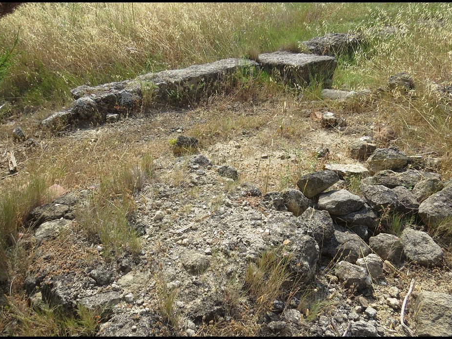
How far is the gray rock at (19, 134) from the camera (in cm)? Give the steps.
Edge pixels: (19, 127), (19, 141)
Physical size ≈ 19.5 cm
Size in the image = 141 - 127 = 14 px
Focal length ≈ 350 px
Distance = focal length · physical size / size in the image = 350 · 19.5 / 14 = 487.5 cm
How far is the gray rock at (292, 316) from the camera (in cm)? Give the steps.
Edge pixels: (283, 316), (301, 316)
Physical size ≈ 12.7 cm
Size in the image = 301 - 283 = 18 px
Distance = focal length · physical size / size in the image = 350 · 12.7 / 18 = 246.9 cm
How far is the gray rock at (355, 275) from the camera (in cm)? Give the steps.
Edge pixels: (334, 271), (371, 280)
Physical size ≈ 29.8 cm
Size in the image = √((371 - 334)² + (280 - 271)²) = 38 px
Distance = focal length · physical size / size in the image = 350 · 29.8 / 38 = 274.5 cm
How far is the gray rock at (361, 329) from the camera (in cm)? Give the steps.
Edge pixels: (349, 329), (377, 330)
Physical size ≈ 19.3 cm
Size in the image = √((377 - 349)² + (330 - 329)²) = 28 px
Distance = focal length · physical size / size in the image = 350 · 19.3 / 28 = 241.2 cm
